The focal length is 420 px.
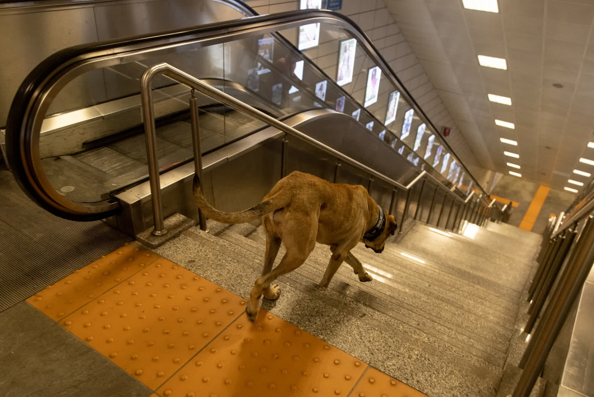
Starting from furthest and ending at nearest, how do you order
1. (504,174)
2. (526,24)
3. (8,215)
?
(504,174), (526,24), (8,215)

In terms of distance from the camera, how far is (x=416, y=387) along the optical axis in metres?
1.99

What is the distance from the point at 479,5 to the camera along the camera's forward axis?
7387mm

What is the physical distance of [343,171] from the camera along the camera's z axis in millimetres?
5488

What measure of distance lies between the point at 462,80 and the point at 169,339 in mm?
11118

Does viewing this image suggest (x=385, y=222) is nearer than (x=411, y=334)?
No

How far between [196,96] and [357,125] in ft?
10.6

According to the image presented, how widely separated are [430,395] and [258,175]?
2.36 metres

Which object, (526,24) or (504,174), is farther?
(504,174)

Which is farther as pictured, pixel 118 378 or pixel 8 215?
pixel 8 215

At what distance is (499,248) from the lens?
25.6ft

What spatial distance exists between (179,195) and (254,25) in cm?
143

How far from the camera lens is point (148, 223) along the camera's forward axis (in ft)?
9.34

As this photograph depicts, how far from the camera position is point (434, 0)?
812 centimetres

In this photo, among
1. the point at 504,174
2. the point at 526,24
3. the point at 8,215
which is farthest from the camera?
the point at 504,174

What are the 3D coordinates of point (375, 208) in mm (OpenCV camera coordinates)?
(519, 68, 2783)

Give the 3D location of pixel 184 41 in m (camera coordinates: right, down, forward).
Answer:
(-0.71, -0.98, 2.62)

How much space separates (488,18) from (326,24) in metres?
4.33

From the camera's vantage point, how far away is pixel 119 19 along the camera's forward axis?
441 centimetres

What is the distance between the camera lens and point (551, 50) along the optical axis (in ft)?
25.0

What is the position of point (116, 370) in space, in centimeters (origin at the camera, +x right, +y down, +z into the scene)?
(-81, 77, 188)

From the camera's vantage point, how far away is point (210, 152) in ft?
10.9

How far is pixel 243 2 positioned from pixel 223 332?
440 centimetres
